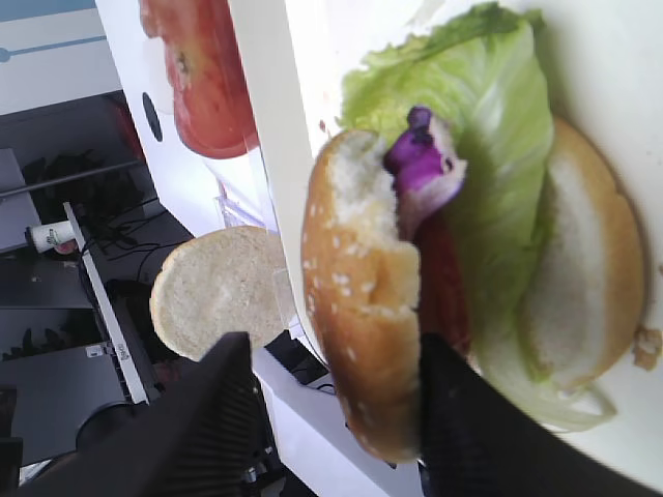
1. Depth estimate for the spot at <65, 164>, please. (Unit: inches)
110
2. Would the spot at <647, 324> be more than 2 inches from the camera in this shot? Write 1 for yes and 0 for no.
1
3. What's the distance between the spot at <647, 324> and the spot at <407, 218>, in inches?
3
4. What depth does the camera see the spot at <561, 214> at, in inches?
5
